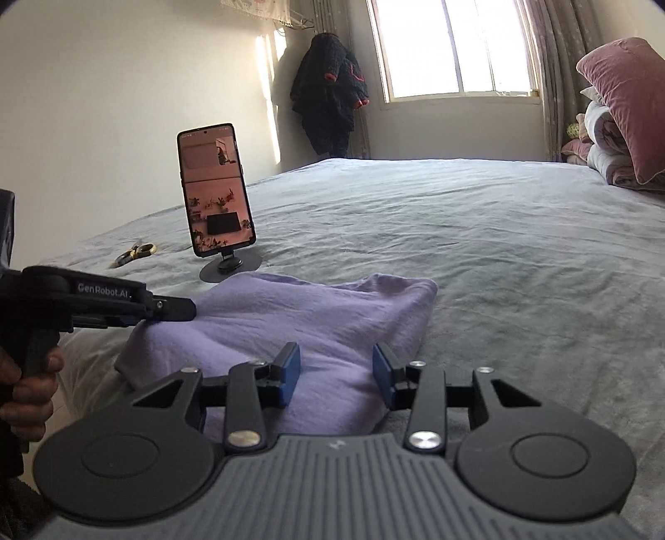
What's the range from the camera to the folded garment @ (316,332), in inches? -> 6.7 in.
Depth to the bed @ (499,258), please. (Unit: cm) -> The bed @ (499,258) sits about 30.0 cm away.
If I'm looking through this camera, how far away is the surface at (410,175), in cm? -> The surface at (410,175) sits about 100.8 cm away.
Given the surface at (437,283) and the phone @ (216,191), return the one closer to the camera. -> the surface at (437,283)
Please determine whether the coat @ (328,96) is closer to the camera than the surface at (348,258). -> no
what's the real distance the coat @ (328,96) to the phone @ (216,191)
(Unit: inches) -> roughly 93.9 in
